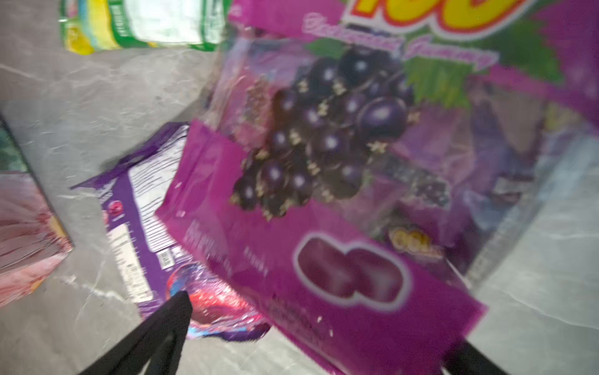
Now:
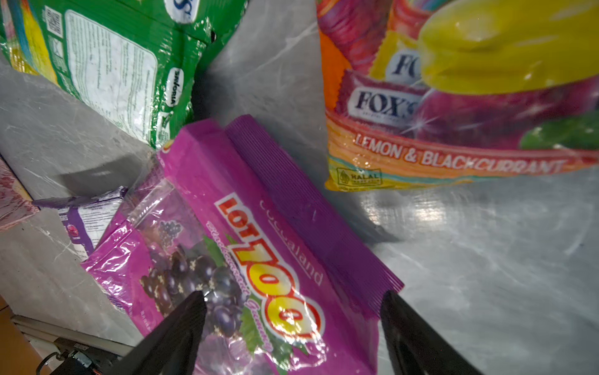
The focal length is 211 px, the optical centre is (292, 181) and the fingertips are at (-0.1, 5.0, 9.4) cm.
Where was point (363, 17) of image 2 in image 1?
out of view
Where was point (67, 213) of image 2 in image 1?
[113, 187]
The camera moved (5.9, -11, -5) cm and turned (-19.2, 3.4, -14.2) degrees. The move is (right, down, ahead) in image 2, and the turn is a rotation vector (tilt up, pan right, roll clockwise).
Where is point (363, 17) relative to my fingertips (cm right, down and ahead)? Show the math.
Same point in image 1: out of view, so can't triangulate
Depth by eye ≈ 7.5 cm
Right of the camera ≈ 2.5 cm
Down from the camera ≈ -5.5 cm
From the fingertips = (right, down, depth) − fingertips = (2.5, -5.5, 7.5) − (-0.1, 5.0, 9.4) = (2.6, -10.5, -1.9) cm
Between the fingers? no
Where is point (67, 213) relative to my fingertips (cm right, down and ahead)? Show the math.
Same point in image 1: (113, 187)
Lens distortion: small
Corrected for the turn = (113, 187) rotated by (19.2, -3.4, 14.2) degrees = (87, 59)
Disparity in y = 59 − 213 = -154 px
Pixels from centre = 59 − 181 = -122 px
Depth = (focal length × move down − pixels from centre × move ahead) ÷ disparity = (211 × (-11) − (-122) × (-5)) ÷ (-154) = (-2321 − 610) ÷ (-154) = -2931 ÷ (-154) = 19.0 cm
Right of the camera ≈ -20.3 cm
Down from the camera ≈ 2.7 cm
From the fingertips = (right, down, depth) − fingertips = (-20.3, 2.7, 19.0) − (-0.1, 5.0, 9.4) = (-20.2, -2.3, 9.6) cm
Between the fingers? no
